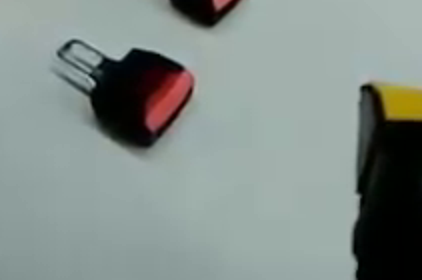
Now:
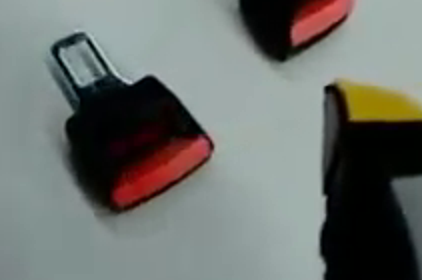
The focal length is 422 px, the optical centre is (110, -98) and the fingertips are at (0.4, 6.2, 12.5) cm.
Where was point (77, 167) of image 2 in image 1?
[101, 125]
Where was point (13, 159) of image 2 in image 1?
[52, 135]
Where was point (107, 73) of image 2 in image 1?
[102, 57]
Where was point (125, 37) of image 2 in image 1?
[98, 35]
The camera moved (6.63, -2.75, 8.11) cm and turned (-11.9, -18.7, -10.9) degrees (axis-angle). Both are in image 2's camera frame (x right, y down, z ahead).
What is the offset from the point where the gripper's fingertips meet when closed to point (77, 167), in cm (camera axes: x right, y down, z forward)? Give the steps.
Same point in image 1: (101, 125)
Lens distortion: too large to triangulate
Depth by eye ≈ 15.8 cm
Right of the camera ≈ -1.4 cm
Down from the camera ≈ 11.6 cm
From the fingertips = (right, down, depth) - fingertips = (-1.4, 11.6, 15.8) - (0.4, 6.2, 12.5) = (-1.8, 5.4, 3.3) cm
Would closing now pinch that exact spot? no
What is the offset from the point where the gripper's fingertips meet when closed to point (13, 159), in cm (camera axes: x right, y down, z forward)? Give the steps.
Same point in image 1: (52, 135)
Lens distortion: large, but it mostly cancels out here
With the camera's turn undone = (52, 135) rotated by (11.9, 18.7, 10.9) degrees = (158, 29)
Shift in x = 158 - 13 = 145 px
Pixels from centre = 158 - 110 = 48 px
Depth = (focal length × move right - pixels from centre × move ahead) / shift = (422 × 6.63 - 48 × 8.11) / 145 = (2797.86 - 389.28) / 145 = 2408.58 / 145 = 16.6 cm
Right of the camera ≈ -4.5 cm
Down from the camera ≈ 11.9 cm
From the fingertips = (right, down, depth) - fingertips = (-4.5, 11.9, 16.6) - (0.4, 6.2, 12.5) = (-4.9, 5.7, 4.1) cm
Would closing now pinch that exact spot? no
